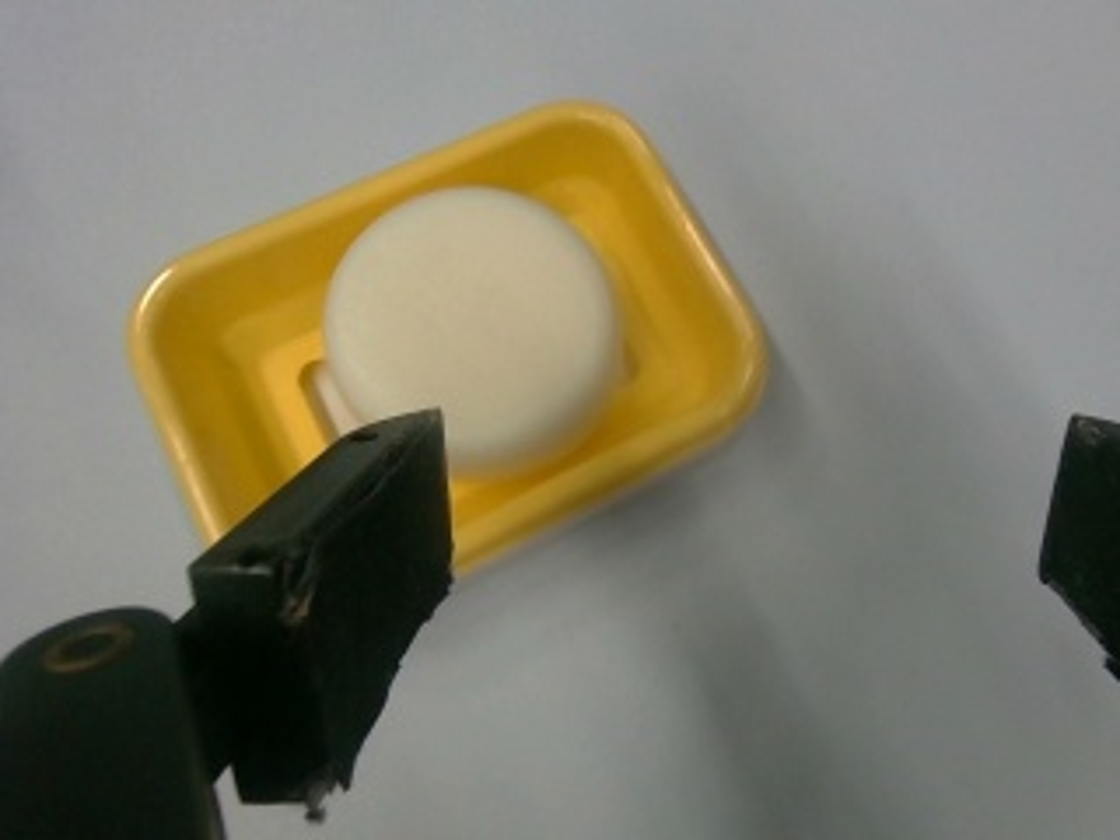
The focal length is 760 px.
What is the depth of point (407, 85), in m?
0.23
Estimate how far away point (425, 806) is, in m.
0.18
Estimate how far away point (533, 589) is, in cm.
19.5
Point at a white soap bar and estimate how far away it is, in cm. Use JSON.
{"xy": [474, 320], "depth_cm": 16.1}
